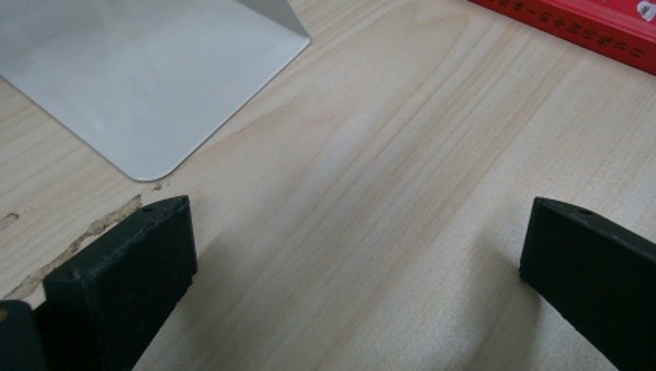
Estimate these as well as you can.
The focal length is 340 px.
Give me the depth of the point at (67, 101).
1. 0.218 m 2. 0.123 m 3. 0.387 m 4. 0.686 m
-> 2
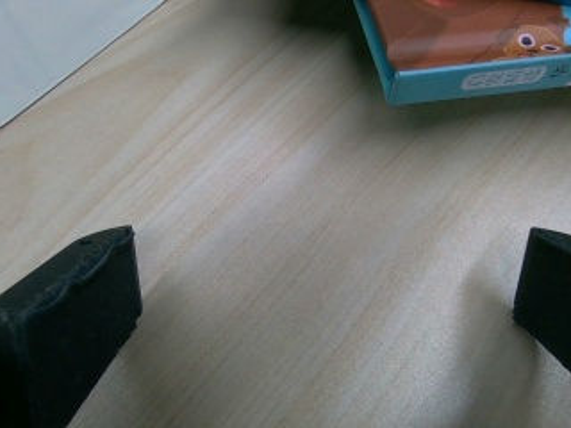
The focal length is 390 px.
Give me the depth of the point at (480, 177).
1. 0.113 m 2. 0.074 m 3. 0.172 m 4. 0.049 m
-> 1
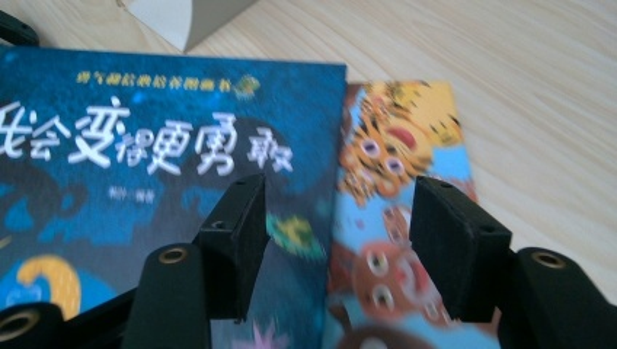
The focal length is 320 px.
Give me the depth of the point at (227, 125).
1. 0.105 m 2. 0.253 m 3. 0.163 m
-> 3
